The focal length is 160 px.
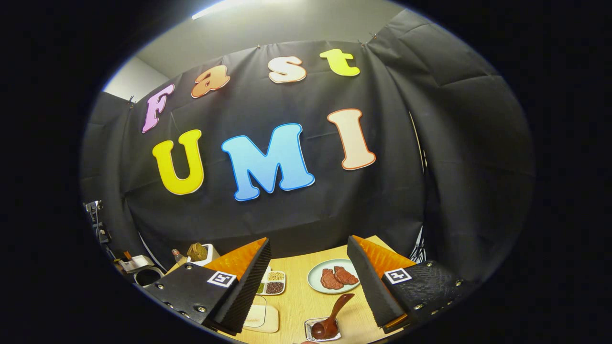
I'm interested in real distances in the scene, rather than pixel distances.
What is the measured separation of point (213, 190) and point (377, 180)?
0.717m

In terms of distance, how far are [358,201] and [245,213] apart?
48.7cm

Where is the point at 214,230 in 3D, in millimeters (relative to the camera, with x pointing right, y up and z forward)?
(-416, -282, 559)

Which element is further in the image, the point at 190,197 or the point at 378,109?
the point at 378,109

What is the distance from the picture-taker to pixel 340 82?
635 millimetres

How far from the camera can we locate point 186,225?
1.761ft

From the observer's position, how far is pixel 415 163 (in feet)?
2.049

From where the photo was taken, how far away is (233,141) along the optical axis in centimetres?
57.2

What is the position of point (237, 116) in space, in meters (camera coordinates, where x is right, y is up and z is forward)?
(-0.302, 0.290, 0.574)

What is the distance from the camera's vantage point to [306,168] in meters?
0.615

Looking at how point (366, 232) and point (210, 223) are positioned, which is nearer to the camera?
point (210, 223)

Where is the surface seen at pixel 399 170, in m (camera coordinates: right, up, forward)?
(0.435, 0.026, 0.631)

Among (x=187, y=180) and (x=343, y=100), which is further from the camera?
(x=343, y=100)

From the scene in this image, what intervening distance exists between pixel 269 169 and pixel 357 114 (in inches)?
18.89

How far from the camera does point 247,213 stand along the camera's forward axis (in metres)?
0.582

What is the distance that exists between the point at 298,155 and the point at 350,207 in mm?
332

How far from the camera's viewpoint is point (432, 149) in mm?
536

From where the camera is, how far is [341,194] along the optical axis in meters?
0.623

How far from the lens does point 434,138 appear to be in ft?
1.700

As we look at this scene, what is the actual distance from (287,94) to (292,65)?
249 mm

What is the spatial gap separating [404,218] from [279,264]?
0.644 m
